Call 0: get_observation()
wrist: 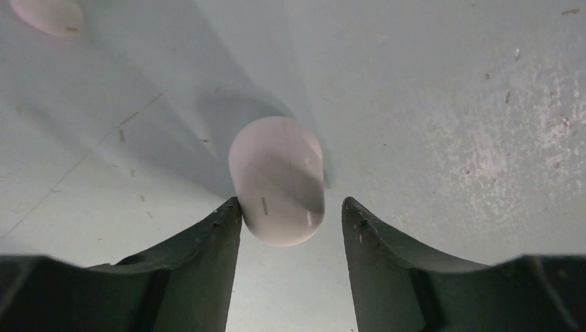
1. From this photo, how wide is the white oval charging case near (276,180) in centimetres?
4.1
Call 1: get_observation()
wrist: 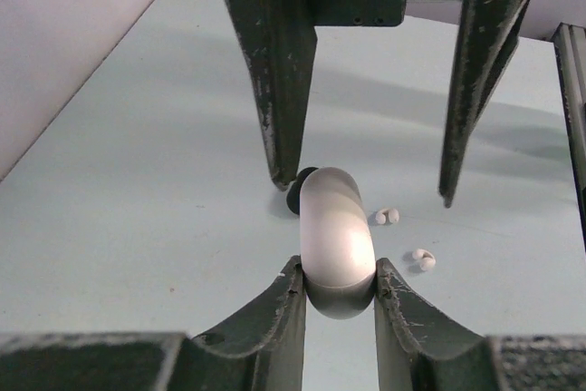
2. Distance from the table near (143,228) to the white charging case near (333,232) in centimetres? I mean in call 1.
38.9
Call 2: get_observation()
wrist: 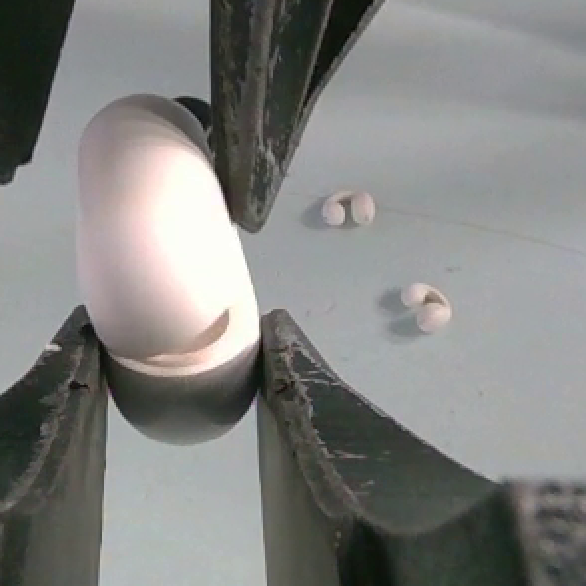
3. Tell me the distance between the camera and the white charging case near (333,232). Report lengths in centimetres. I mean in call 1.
12.6
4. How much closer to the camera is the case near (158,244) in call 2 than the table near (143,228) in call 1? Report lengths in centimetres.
31.9
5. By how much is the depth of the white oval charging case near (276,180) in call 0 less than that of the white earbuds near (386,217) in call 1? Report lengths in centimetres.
34.3
